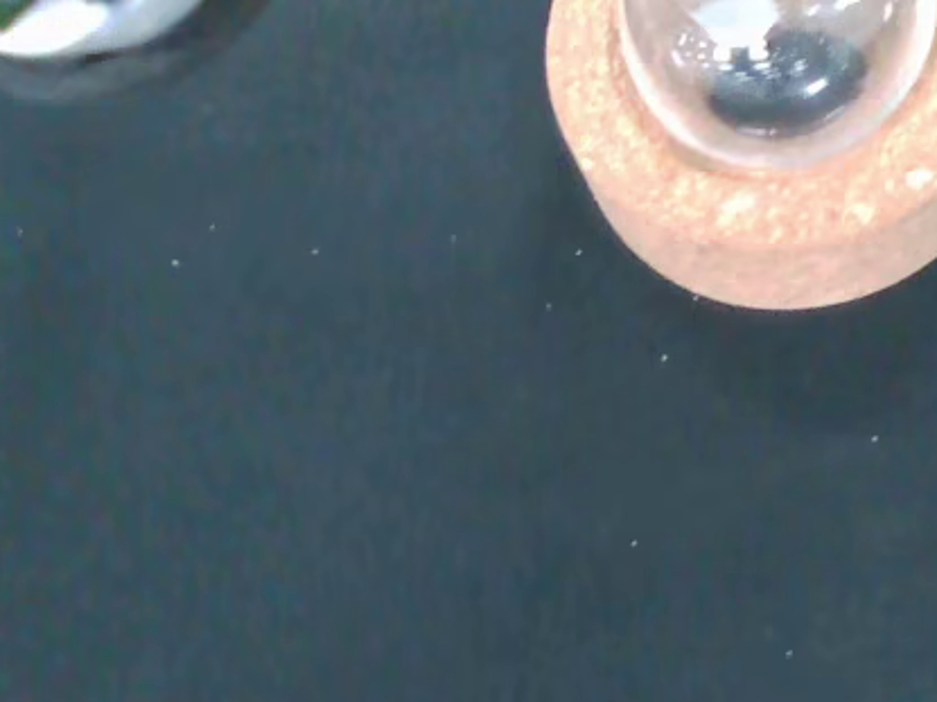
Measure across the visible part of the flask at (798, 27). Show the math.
Actual size ≈ 4.8 cm
Edge pixels: (622, 27), (935, 27)
Apparent size = 935 − 622 = 313 px
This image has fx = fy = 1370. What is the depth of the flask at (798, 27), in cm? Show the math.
Depth = focal length × actual size ÷ apparent size = 1370 × 4.8 ÷ 313 = 21.0 cm
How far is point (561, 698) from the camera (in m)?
0.228
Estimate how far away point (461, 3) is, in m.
0.270
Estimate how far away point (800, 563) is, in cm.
22.5
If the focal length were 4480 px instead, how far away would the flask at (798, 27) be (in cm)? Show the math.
Depth = focal length × actual size ÷ apparent size = 4480 × 4.8 ÷ 313 = 68.7 cm
